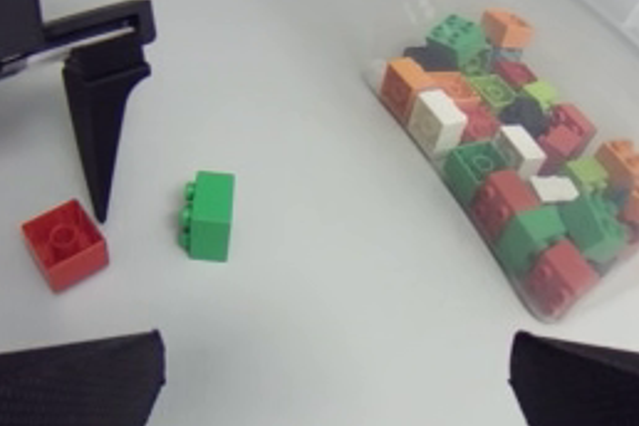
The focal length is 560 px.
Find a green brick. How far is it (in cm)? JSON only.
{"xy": [214, 211], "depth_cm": 25.5}
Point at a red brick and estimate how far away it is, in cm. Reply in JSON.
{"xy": [65, 248], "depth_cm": 23.7}
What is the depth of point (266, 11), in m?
0.452
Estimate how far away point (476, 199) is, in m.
0.323
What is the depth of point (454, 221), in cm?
33.2
